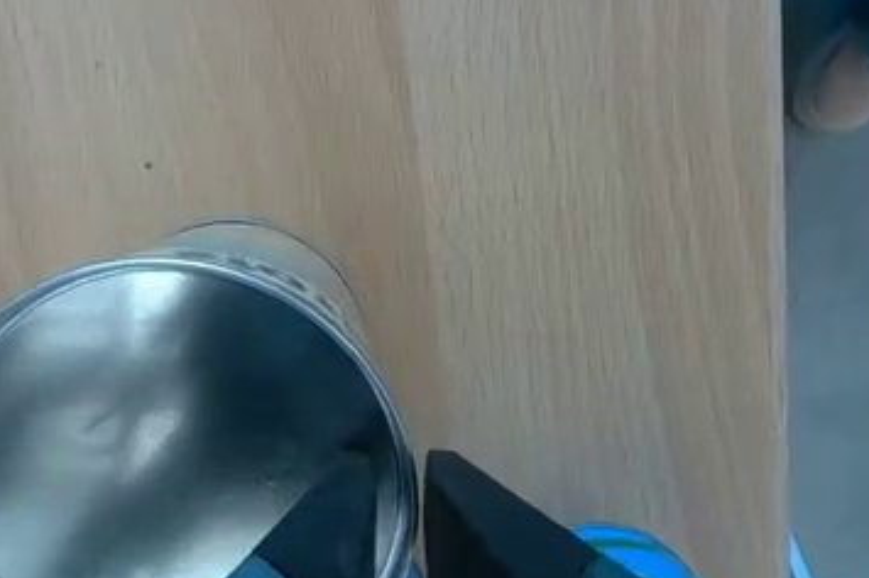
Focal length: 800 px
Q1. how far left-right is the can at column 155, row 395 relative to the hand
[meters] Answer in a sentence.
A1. Compared with the fingertips, the can at column 155, row 395 sits off to the side by 0.036 meters to the left.

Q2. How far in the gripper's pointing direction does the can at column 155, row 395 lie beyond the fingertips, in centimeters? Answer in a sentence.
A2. Ignoring sideways offset, the can at column 155, row 395 is ahead of the fingertips along the gripper's pointing direction by 1.9 centimeters.

